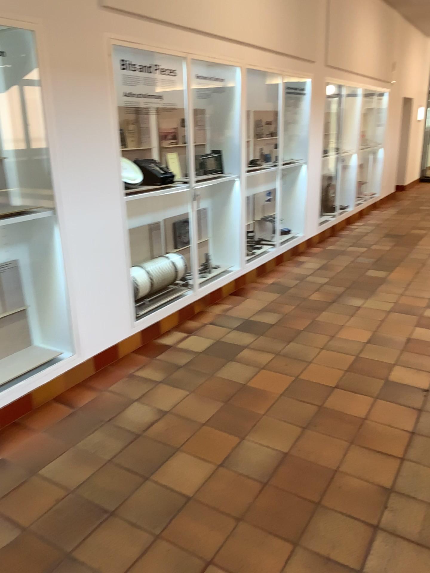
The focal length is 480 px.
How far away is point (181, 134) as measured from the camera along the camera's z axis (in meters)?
4.36

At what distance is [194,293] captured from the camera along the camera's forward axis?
4.40 m

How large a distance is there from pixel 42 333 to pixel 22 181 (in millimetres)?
1040

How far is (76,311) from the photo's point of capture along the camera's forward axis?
3105 millimetres

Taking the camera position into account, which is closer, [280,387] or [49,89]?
[49,89]

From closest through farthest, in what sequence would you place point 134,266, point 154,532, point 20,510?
point 154,532 → point 20,510 → point 134,266

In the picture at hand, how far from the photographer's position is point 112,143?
316cm

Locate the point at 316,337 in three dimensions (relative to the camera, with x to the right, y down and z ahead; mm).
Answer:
(796, 452, 3725)

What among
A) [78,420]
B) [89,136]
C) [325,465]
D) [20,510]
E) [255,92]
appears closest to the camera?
[20,510]

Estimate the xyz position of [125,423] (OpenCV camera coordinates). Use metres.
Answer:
(-0.51, 0.82, 2.72)

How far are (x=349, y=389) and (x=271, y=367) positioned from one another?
1.84 feet

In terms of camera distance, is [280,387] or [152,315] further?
[152,315]

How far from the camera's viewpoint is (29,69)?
274 cm

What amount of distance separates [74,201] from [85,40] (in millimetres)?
957

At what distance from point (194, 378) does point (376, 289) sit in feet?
7.96

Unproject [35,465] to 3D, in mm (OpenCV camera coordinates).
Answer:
(-892, 928, 2383)

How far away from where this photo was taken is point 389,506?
2.07 meters

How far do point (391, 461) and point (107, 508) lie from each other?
4.49 feet

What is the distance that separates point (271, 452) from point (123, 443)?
30.8 inches

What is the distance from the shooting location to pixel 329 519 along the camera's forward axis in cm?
201

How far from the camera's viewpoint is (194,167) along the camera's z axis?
14.7 feet

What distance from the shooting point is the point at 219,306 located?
443 centimetres

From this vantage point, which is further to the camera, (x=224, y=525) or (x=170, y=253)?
(x=170, y=253)
